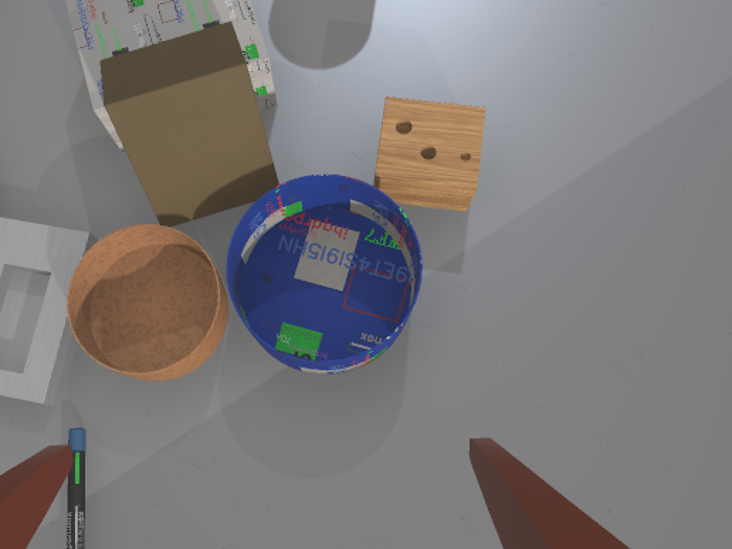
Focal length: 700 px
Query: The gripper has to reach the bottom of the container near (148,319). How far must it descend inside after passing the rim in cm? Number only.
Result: 3.2
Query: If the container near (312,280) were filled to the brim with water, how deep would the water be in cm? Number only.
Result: 4.7
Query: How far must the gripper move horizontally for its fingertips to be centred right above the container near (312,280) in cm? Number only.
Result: 10.8
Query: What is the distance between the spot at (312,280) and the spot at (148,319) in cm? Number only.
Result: 10.5
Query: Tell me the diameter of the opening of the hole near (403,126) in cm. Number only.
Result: 1.0
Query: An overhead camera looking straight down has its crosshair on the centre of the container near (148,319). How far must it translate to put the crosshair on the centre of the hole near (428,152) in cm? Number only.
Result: 18.8
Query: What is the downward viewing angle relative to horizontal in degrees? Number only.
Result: 74
